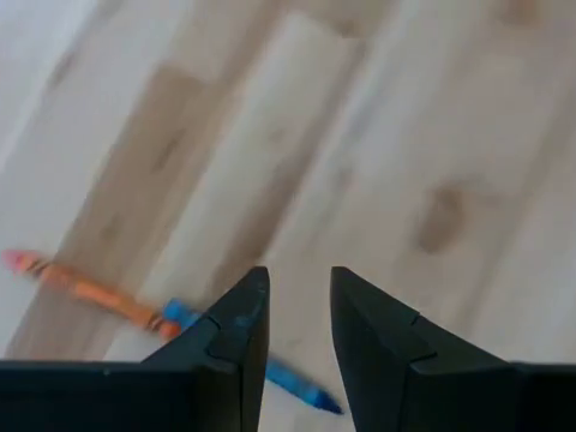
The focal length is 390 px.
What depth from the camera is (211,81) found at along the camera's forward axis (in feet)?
0.593

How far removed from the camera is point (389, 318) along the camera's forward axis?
0.241 ft

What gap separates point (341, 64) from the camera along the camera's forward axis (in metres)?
0.182

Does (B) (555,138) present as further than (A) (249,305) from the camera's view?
Yes

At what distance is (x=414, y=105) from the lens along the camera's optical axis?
0.182 metres

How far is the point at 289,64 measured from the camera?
7.14 inches

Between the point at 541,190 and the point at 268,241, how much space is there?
4.98 inches

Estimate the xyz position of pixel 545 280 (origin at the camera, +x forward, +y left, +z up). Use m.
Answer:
(0.180, -0.116, -0.029)

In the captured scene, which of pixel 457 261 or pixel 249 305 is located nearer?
pixel 249 305

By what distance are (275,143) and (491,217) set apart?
0.341ft

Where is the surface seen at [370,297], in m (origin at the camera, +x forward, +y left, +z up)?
(0.084, -0.017, -0.017)

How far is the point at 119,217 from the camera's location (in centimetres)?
17.8

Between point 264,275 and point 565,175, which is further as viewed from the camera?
point 565,175

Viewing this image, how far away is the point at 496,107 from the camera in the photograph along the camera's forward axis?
0.597 feet

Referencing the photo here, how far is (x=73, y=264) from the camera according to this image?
17.7 cm

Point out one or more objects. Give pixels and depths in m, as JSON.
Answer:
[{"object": "orange crayon", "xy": [85, 288], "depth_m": 0.175}, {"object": "blue crayon", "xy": [289, 384], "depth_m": 0.176}]

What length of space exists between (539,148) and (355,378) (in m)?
0.156
